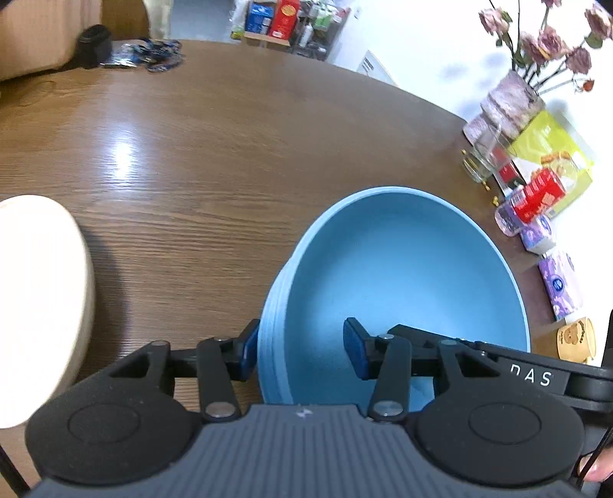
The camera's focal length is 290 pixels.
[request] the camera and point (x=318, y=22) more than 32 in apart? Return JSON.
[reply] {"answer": true}
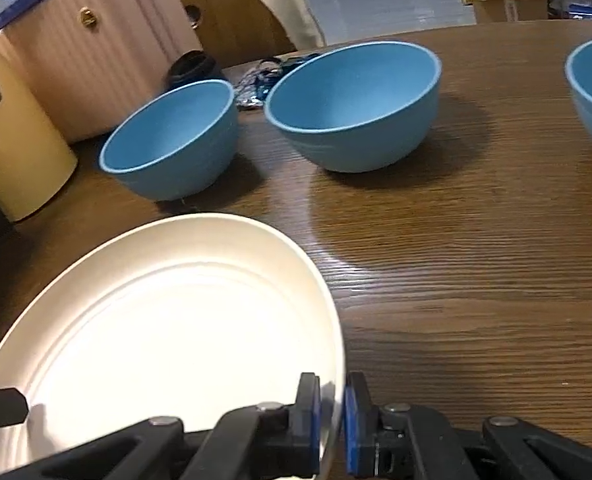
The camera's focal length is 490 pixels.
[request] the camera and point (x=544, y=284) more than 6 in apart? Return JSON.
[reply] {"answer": true}
